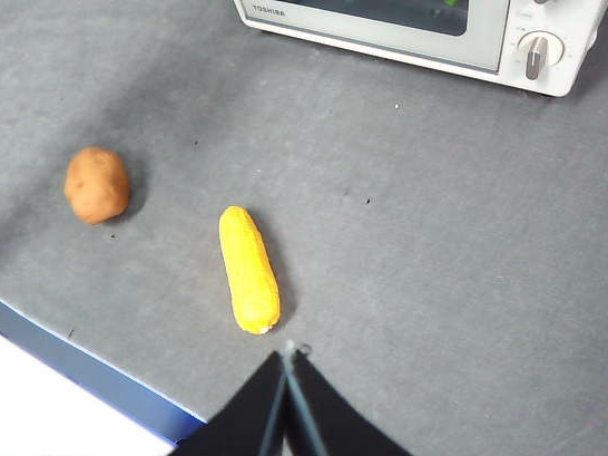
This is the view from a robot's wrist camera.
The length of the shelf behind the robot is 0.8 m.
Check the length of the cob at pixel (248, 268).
13.2 cm
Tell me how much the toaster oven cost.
I can't tell the toaster oven's price from the photo.
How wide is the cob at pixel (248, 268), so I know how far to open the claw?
4.4 cm
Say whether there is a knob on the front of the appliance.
Yes, there is a knob on the front of the appliance.
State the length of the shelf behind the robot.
0.8 m.
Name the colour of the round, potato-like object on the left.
The potato-like object is brown.
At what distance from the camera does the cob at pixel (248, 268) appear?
45.9 cm
